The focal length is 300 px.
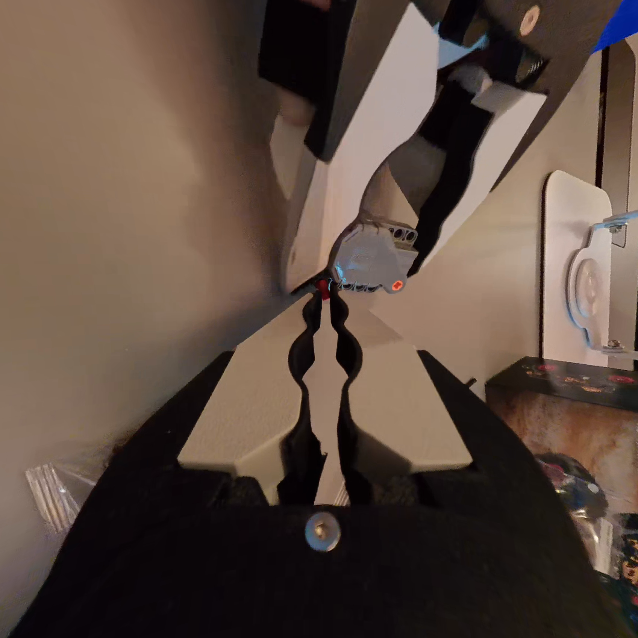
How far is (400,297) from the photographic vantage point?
193 mm

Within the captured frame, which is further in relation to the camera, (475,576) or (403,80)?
(403,80)

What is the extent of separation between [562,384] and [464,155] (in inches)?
7.27

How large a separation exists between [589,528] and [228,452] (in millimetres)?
255

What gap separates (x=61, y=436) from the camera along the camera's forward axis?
109mm

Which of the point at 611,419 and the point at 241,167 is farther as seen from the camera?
the point at 611,419

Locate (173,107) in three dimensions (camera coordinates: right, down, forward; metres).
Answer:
(-0.059, -0.086, 0.125)

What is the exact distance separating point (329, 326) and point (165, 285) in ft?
0.27

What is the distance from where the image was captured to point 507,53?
3.92 inches

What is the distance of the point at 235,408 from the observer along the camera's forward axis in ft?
0.25

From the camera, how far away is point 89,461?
0.372 feet

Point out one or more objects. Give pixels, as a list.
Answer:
- red pin (322, 288)

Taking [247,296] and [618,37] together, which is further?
[618,37]

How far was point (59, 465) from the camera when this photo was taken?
0.11 metres

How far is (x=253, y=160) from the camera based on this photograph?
142 mm

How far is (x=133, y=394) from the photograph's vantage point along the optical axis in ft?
0.40

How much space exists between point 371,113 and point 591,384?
0.773ft

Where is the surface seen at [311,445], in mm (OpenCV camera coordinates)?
(-4, 66, 159)
